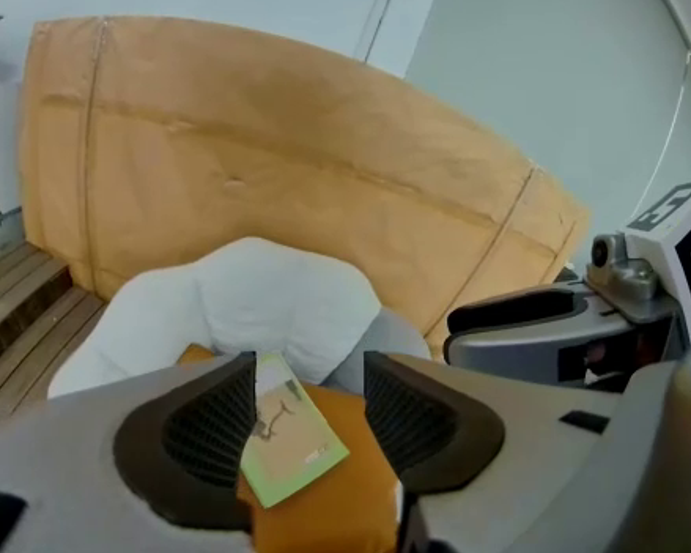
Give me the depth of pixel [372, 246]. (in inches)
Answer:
25.4 inches.
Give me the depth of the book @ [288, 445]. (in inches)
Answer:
13.8 inches.
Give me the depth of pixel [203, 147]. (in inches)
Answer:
17.5 inches.
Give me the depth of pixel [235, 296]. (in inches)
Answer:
19.4 inches.
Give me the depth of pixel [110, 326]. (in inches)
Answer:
13.1 inches.
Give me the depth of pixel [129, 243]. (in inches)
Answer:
21.8 inches.
